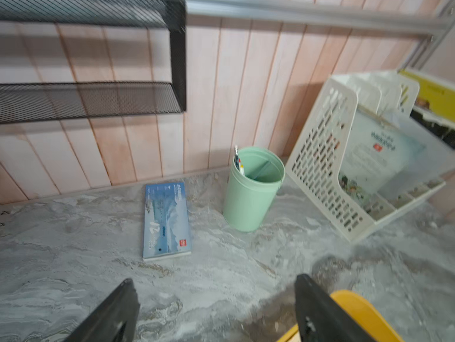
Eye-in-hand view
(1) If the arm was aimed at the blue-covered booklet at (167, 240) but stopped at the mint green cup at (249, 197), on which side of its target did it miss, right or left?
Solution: right
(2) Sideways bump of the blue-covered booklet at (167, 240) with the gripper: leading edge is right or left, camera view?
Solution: left
